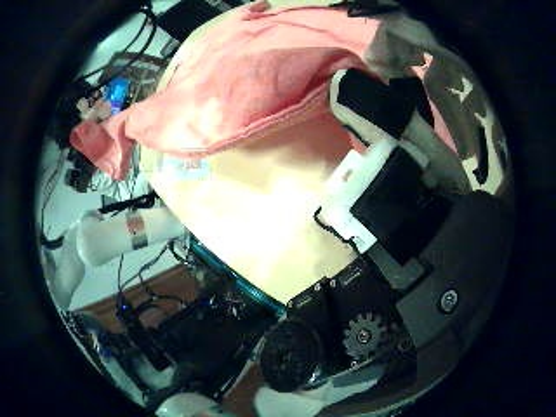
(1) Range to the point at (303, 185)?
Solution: It's roughly 13.8 cm from the lens.
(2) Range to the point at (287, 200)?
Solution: It's roughly 14.9 cm from the lens.
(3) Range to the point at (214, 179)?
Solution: It's roughly 19.5 cm from the lens.
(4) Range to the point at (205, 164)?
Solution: It's roughly 19.9 cm from the lens.
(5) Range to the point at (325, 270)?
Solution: It's roughly 14.1 cm from the lens.
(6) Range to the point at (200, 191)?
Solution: It's roughly 21.6 cm from the lens.
